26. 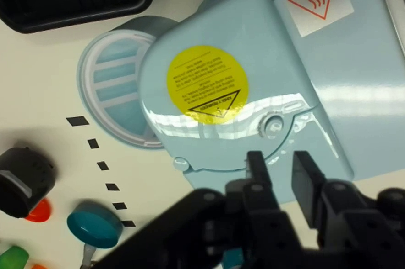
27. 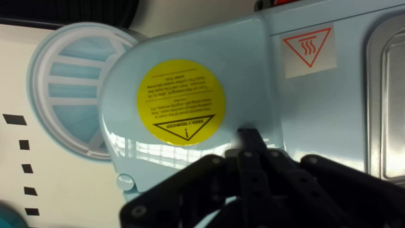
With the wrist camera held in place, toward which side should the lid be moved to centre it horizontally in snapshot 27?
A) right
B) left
A)
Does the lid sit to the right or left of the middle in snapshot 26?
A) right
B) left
A)
